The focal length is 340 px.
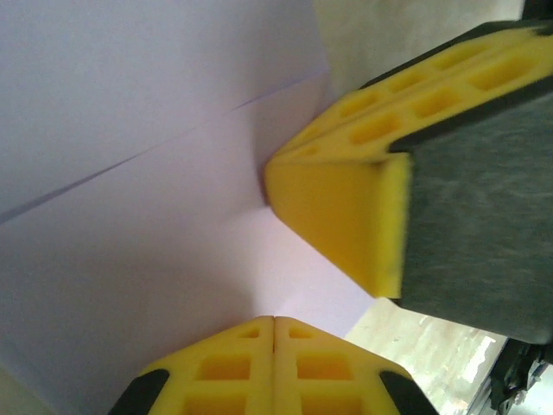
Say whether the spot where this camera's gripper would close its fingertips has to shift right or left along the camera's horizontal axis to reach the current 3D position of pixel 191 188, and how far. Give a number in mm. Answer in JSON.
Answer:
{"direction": "left", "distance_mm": 19}

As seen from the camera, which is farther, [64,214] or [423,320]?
[423,320]

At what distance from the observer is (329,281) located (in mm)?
116

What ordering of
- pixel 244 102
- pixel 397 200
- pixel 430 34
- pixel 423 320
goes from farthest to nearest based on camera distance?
1. pixel 423 320
2. pixel 430 34
3. pixel 244 102
4. pixel 397 200

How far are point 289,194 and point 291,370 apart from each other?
38mm

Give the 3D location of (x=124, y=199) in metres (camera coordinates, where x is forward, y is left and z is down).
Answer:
(0.068, 0.029, -0.002)

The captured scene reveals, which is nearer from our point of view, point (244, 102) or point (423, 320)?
point (244, 102)

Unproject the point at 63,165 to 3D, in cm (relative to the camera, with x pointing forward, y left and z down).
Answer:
(6.0, 3.7, -0.8)

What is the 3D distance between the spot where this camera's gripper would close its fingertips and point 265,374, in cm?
3.1

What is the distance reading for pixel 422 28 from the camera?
123 mm

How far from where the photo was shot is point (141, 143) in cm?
6.8

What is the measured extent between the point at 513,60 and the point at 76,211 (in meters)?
0.086

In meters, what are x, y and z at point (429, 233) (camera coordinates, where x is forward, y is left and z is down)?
(0.061, -0.028, 0.004)

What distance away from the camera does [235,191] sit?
0.278ft

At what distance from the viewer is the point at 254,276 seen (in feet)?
0.308

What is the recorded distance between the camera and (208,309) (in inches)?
3.40

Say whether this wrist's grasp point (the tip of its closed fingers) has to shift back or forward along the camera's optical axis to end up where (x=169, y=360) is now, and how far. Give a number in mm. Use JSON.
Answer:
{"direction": "back", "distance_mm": 25}

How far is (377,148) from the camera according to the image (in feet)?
0.199

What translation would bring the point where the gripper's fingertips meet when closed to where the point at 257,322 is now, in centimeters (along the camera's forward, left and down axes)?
(-0.8, 0.4, -0.6)

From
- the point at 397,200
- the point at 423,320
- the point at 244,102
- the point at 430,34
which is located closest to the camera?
the point at 397,200

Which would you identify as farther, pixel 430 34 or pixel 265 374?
pixel 430 34

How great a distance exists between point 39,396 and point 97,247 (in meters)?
0.031

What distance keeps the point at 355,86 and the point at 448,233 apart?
0.062 meters

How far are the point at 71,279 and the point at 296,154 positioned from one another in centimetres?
5.3

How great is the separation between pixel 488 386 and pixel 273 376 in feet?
1.032

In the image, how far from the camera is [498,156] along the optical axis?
0.170ft

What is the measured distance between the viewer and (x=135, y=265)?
0.072m
